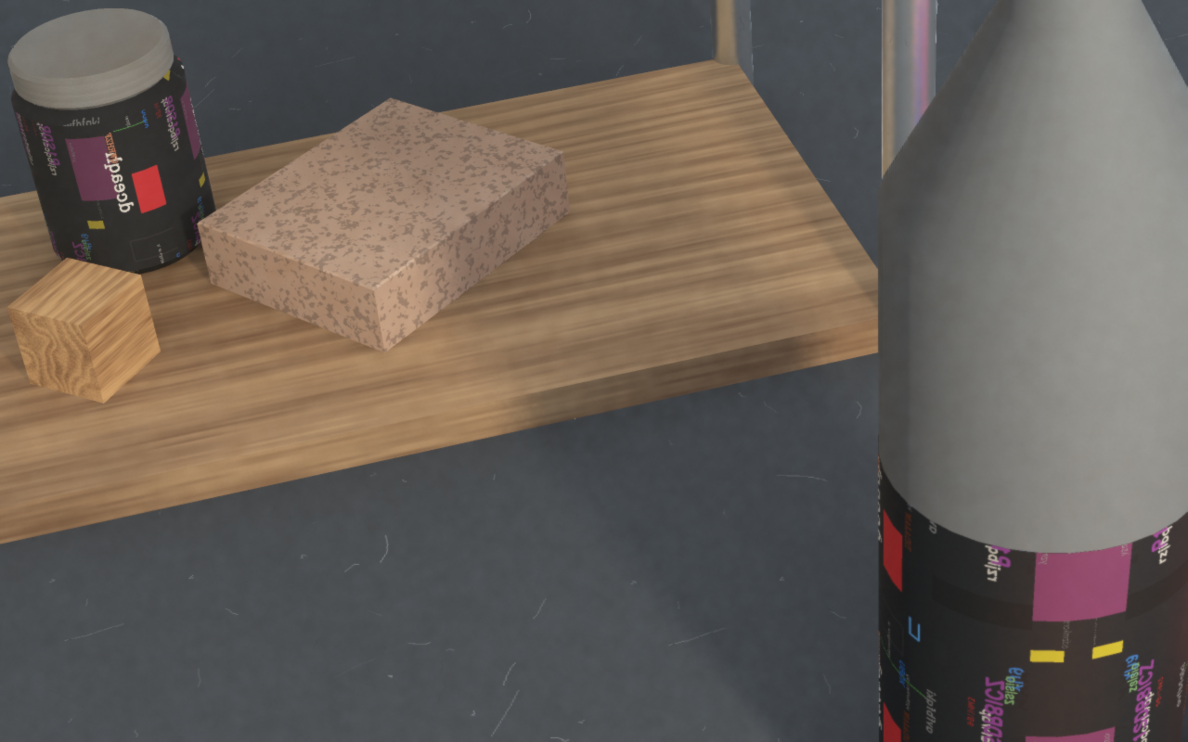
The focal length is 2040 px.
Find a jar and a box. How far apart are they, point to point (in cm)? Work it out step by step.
Jar: pixel (111, 139), depth ≈ 86.8 cm
Box: pixel (385, 222), depth ≈ 86.9 cm
Gap in the image plane ≈ 12.1 cm
Depth gap = 86.9 - 86.8 = 0.1 cm
Total distance = √(gap in the image plane² + depth gap²) = √(12.1² + 0.1²) = 12.1 cm
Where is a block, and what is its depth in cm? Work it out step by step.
Location: (84, 329)
Edges: (64, 259), (107, 400)
Size in pixels = √((107 - 64)² + (400 - 259)²) = 147 px
Real size ≈ 6.4 cm
Depth = focal length × real size / size in pixels = 2040 × 6.4 / 147 = 88.8 cm
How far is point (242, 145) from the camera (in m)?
1.038
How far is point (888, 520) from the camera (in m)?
0.549
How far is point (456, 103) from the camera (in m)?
1.054
